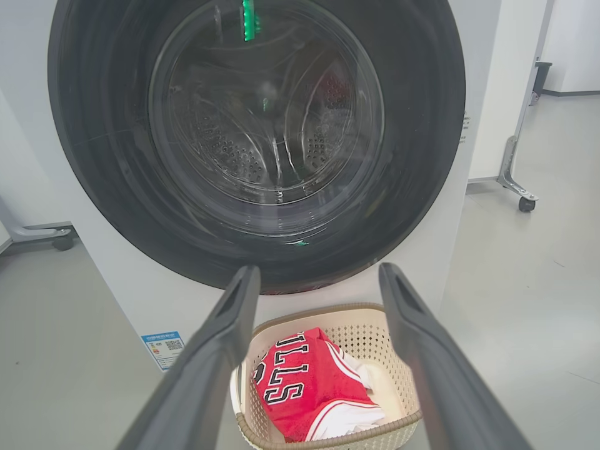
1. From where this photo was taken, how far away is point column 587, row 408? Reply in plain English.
The depth of point column 587, row 408 is 0.482 m.
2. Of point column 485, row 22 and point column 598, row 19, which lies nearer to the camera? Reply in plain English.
Between point column 485, row 22 and point column 598, row 19, the one closer to the camera is point column 485, row 22.
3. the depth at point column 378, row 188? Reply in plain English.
Point column 378, row 188 is at a depth of 0.430 m.
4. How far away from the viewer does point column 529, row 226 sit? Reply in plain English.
The distance from the camera to point column 529, row 226 comes out to 0.965 m.
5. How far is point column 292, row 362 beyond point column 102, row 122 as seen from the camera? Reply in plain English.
The depth offset of point column 292, row 362 relative to point column 102, row 122 is 0.129 m.
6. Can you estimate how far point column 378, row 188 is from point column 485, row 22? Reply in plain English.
The distance of point column 485, row 22 from point column 378, row 188 is about 0.238 m.
